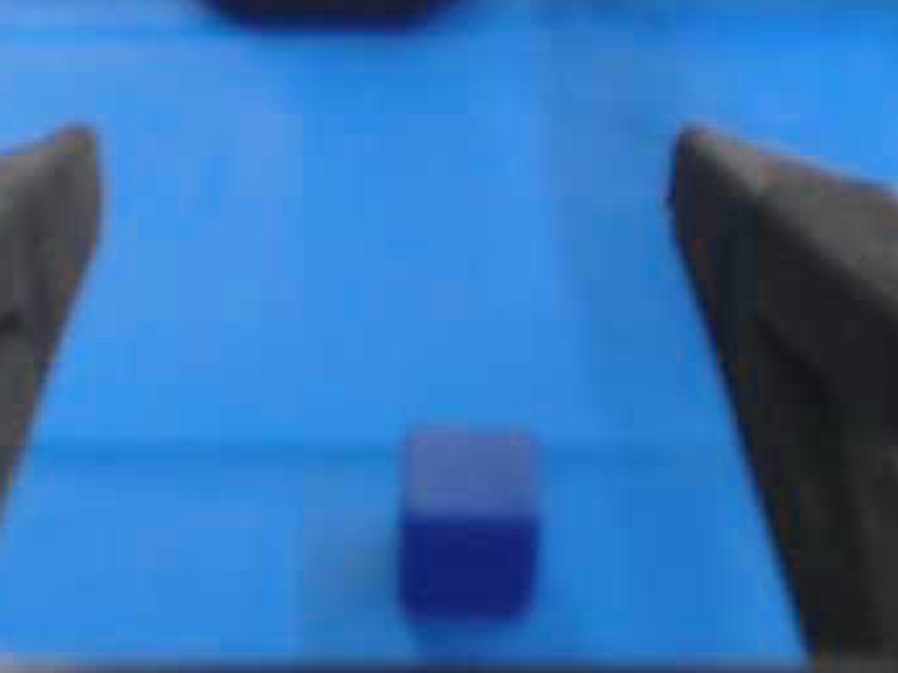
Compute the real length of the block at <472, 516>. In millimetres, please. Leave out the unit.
54
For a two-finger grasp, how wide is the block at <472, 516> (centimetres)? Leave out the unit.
3.8
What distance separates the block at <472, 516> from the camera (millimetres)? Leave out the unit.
457
